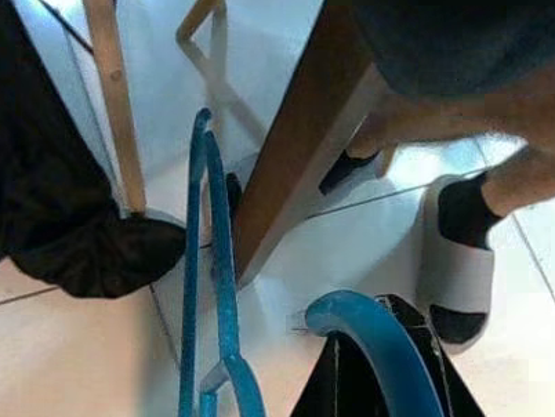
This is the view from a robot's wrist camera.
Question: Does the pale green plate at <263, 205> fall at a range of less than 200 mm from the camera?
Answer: I can't see the pale green plate here.

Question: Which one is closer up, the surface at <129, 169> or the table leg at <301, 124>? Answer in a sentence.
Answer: Between the table leg at <301, 124> and the surface at <129, 169>, the nearer to the camera turns out to be the table leg at <301, 124>.

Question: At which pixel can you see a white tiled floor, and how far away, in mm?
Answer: <39, 387>, 645 mm

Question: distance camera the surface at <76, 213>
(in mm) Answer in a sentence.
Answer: The camera sees the surface at <76, 213> at a depth of 671 mm.

